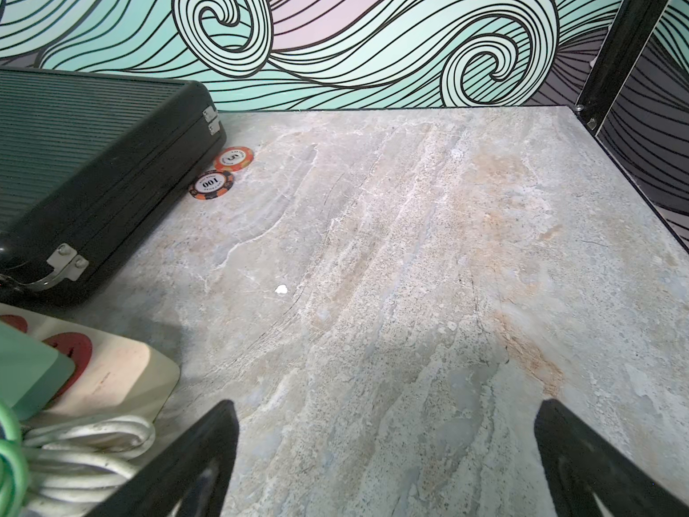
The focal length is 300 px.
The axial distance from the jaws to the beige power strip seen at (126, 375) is 4.4 cm.
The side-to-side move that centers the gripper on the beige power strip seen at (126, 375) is 12.9 cm to the left.
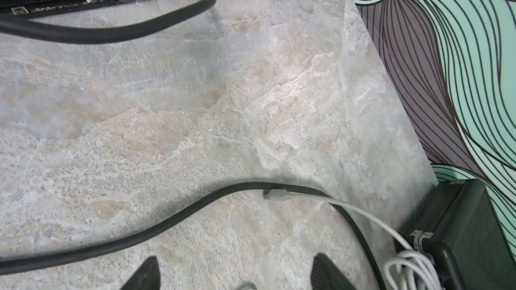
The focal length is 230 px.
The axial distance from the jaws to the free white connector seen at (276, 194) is 13.0 cm.
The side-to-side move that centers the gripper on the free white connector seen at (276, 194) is 4.3 cm to the right.
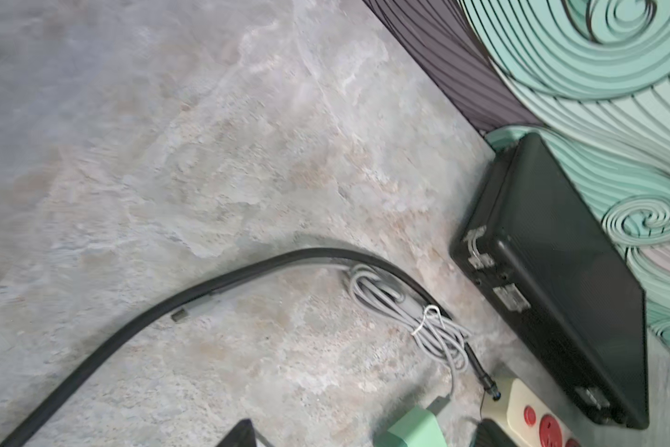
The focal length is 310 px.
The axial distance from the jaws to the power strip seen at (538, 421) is 13.8 cm.
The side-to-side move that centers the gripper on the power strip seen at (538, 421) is 16.7 cm to the right.
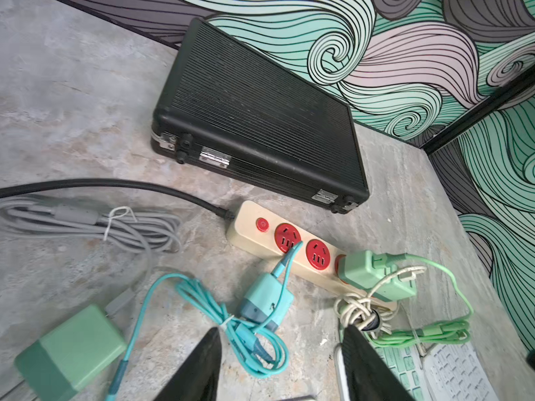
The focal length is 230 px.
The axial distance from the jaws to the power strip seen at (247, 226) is 15.3 cm.
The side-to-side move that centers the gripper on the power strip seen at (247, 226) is 3.9 cm to the left.
